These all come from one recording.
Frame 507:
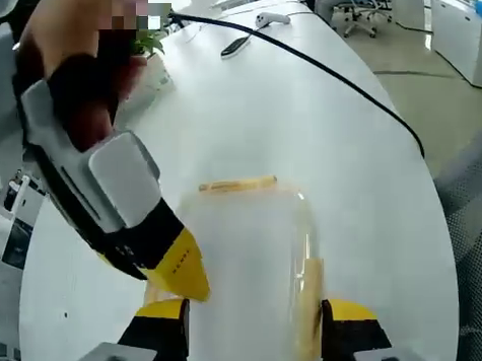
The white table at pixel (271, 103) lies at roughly 33.0 cm from the camera.
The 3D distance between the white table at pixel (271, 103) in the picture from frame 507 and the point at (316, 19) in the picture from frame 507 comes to 50.9 cm.
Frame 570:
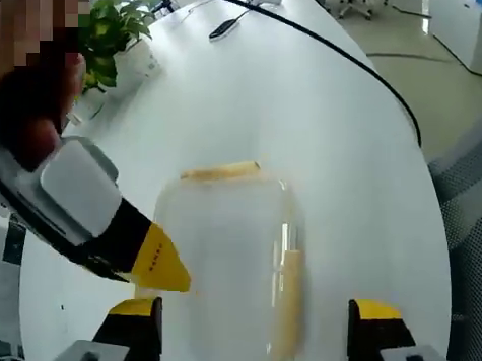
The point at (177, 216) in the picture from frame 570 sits 24.8 cm from the camera.
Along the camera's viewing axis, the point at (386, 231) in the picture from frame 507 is 16.4 cm out.
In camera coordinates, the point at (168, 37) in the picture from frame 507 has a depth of 132.0 cm.
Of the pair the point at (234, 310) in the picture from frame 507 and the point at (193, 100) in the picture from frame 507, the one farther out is the point at (193, 100) in the picture from frame 507.
